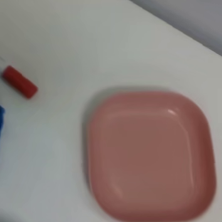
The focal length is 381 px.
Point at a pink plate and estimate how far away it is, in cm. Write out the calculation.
Pixel: (151, 153)
Opposite edges: (87, 158), (213, 154)
Span in pixels = √((213 − 87)² + (158 − 154)²) = 126 px
True span ≈ 13.4 cm
Distance from the camera = focal length × true span ÷ span in pixels = 381 × 13.4 ÷ 126 = 40.5 cm
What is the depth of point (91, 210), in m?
0.373
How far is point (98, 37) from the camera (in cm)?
43.1
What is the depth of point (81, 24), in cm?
43.2
